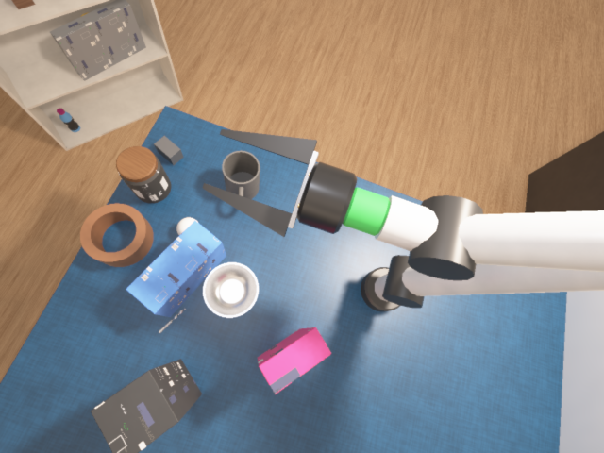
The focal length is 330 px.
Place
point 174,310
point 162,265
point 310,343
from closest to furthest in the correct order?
1. point 310,343
2. point 162,265
3. point 174,310

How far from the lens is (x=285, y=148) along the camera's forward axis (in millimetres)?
358

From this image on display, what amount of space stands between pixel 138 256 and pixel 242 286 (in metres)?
0.197

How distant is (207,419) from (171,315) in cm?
18.7

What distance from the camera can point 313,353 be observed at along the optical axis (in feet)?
1.483

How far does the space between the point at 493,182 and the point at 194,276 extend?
191.9cm

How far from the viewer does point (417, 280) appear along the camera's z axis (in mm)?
497

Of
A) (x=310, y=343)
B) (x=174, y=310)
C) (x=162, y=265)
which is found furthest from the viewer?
(x=174, y=310)

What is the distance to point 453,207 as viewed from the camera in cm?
33.5

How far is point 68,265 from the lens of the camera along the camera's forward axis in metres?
1.469

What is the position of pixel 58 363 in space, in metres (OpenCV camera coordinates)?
(-0.412, 0.232, 0.556)

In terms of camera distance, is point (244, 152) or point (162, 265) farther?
point (244, 152)

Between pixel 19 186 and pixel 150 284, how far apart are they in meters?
1.520

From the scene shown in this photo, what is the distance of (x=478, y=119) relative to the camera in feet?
6.754

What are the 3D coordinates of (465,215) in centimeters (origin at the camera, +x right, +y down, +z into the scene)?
(16.4, -1.1, 33.1)

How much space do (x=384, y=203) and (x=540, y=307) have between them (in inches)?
23.66

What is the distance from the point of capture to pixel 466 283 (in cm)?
41.7

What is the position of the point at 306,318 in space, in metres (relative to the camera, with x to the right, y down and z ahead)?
(0.008, 0.178, 0.636)

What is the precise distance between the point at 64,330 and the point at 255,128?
1.444 m

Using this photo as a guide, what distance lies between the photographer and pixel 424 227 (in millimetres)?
332

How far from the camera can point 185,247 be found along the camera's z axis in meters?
0.543
